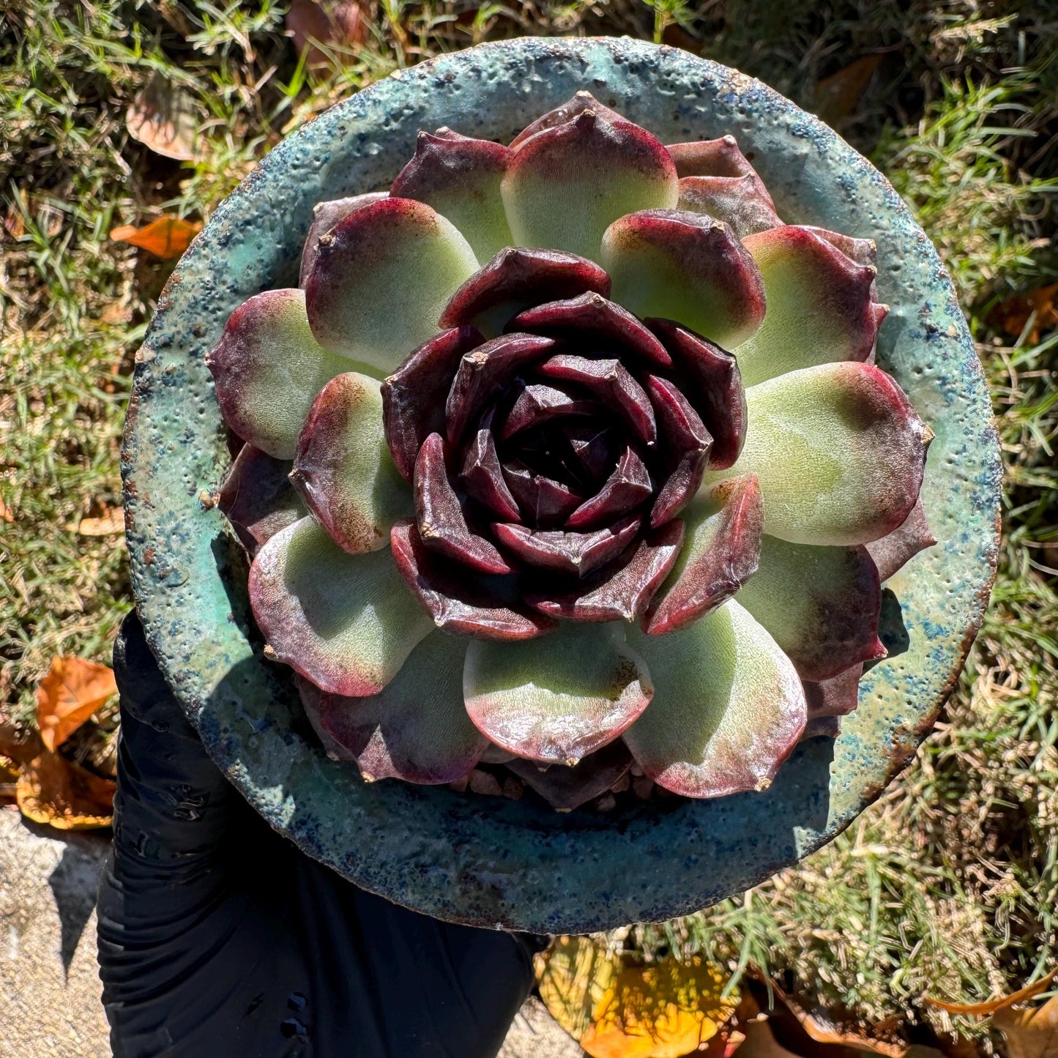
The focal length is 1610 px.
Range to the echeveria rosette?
0.252 meters.
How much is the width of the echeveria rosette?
0.112 meters.
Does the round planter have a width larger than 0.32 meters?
No.
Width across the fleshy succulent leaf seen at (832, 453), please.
0.031 meters.
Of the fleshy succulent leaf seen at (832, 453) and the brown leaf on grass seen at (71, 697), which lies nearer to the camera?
The fleshy succulent leaf.
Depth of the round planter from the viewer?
0.293 meters.
